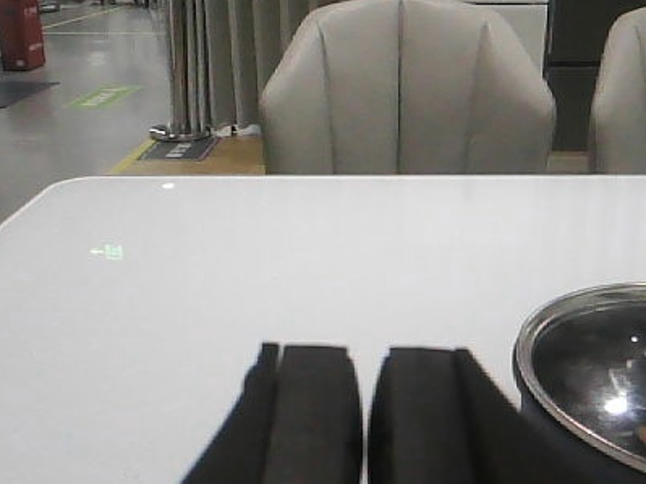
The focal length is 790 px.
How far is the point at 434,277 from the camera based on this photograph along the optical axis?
25.69 inches

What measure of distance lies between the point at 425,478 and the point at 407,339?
18.67 inches

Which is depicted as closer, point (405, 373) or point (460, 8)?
point (405, 373)

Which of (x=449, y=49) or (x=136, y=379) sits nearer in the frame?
(x=136, y=379)

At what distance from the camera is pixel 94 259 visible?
69.5cm

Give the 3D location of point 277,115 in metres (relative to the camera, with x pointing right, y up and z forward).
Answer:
(-0.072, 0.201, 1.261)

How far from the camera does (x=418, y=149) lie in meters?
1.370

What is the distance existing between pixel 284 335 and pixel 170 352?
77 millimetres

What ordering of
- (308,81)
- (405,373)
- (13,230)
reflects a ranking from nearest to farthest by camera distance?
(405,373) < (13,230) < (308,81)

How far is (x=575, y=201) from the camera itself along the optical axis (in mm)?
820

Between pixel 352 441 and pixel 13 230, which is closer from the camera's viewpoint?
pixel 352 441

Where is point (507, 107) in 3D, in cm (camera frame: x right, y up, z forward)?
(30.1, 21.9, 127.2)

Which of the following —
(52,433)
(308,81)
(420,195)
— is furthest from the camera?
(308,81)

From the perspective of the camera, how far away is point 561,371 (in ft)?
1.123

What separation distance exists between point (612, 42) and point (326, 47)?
1.563 ft

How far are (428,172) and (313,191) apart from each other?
1.800ft

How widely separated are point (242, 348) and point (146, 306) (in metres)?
0.103

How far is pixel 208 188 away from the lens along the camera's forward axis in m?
0.878

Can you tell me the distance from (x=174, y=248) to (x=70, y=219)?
5.33 inches

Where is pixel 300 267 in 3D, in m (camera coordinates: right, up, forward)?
(-0.019, -0.022, 0.676)

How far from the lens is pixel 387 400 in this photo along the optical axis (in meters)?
0.100

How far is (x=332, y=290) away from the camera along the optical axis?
2.070 feet

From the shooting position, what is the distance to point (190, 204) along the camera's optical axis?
2.711 feet
